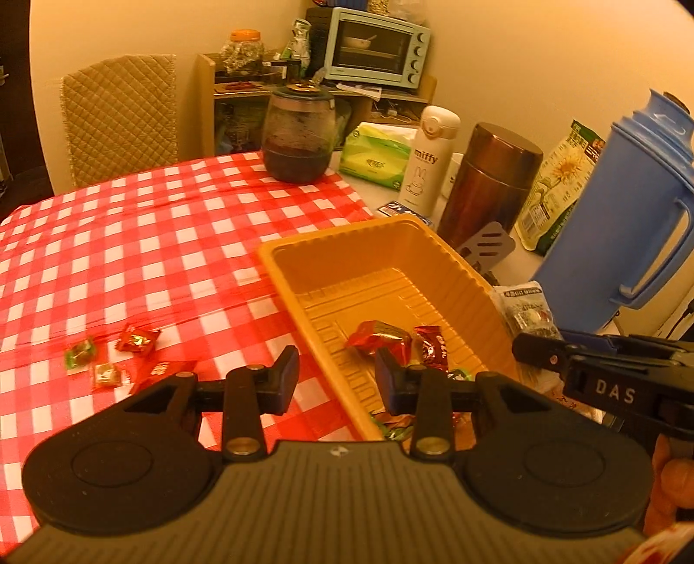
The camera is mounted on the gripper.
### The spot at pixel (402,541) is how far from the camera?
0.04m

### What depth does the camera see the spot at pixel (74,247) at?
0.35m

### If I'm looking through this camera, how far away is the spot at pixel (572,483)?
0.04m

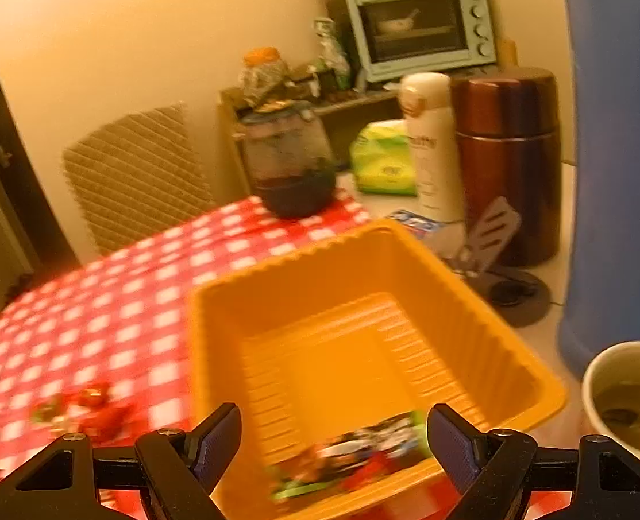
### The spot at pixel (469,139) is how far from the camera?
0.38m

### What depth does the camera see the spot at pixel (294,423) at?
0.32m

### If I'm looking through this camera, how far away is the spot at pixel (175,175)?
1.25m

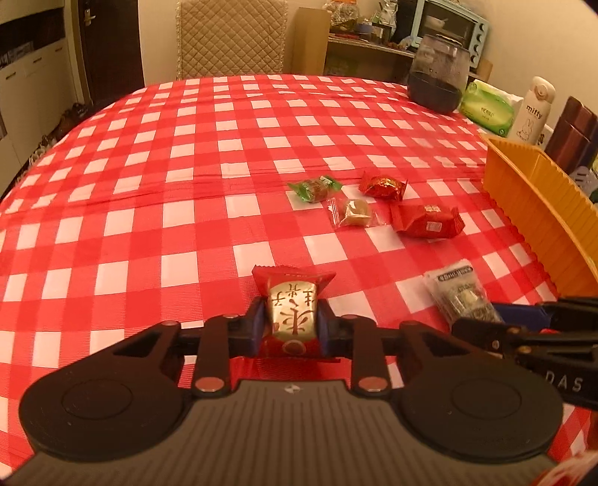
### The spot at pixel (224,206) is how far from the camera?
0.23m

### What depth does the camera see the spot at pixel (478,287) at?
0.17m

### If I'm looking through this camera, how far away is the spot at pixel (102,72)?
2.01m

